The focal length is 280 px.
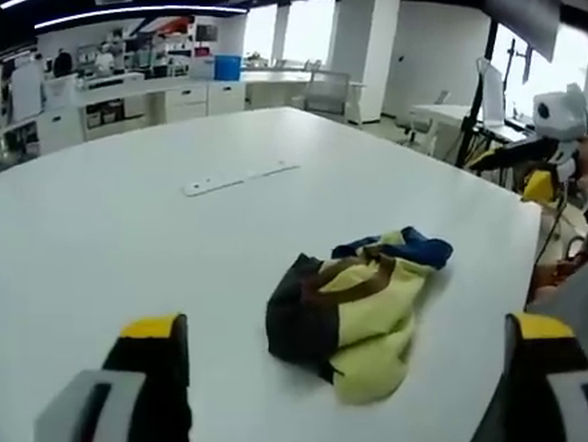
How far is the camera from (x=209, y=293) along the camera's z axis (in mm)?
339

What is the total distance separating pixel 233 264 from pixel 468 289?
0.345 metres

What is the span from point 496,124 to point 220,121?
1.083 m

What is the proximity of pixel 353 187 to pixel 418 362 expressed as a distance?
16.73 inches

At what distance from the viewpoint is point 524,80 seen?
3.988ft

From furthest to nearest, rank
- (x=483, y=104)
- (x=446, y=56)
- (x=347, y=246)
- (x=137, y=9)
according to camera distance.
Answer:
(x=137, y=9), (x=446, y=56), (x=483, y=104), (x=347, y=246)

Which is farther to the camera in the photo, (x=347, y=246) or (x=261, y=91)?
(x=261, y=91)

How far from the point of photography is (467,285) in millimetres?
356

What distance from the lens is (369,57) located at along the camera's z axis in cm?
386.5

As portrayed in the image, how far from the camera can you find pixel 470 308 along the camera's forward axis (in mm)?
319

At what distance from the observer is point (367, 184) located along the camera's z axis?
0.628 metres

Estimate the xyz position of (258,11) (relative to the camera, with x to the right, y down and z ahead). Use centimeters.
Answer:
(-121.9, -552.1, 597.1)

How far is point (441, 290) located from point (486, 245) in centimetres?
18.8

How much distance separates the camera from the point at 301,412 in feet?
0.720

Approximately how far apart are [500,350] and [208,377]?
0.341 meters

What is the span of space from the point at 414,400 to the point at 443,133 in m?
2.697

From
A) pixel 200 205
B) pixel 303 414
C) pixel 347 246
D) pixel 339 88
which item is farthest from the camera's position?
pixel 339 88

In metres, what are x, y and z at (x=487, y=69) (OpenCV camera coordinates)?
(0.662, -0.531, 0.703)

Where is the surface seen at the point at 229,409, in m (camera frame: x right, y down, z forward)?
(-0.069, 0.177, 0.217)

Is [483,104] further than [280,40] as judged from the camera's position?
No

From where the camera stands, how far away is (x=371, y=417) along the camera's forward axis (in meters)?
0.211

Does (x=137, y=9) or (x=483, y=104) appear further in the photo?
(x=137, y=9)

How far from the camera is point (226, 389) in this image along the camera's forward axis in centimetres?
23.4
